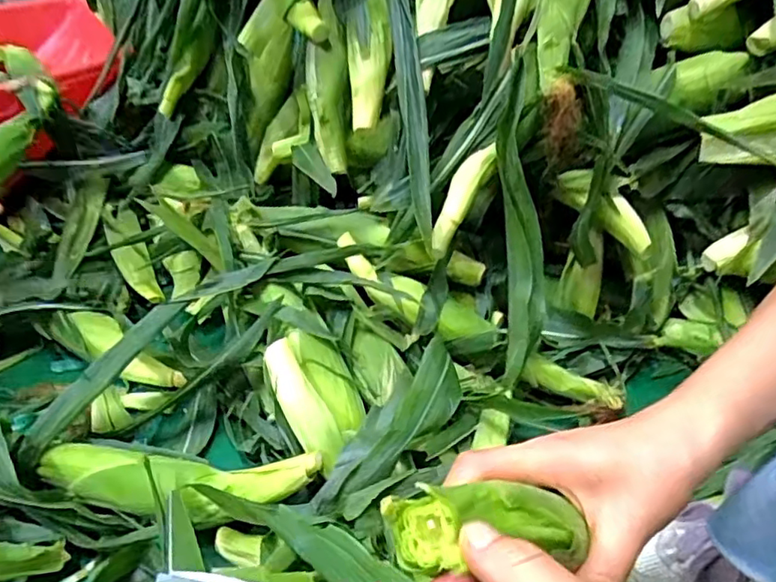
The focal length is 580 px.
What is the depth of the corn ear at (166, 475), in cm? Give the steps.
Opposite edges: (39, 466), (314, 478)
True size ≈ 25.6 cm
Size in pixels = √((314 − 39)² + (478 − 466)²) = 275 px
Depth = focal length × true size ÷ size in pixels = 580 × 25.6 ÷ 275 = 54.0 cm
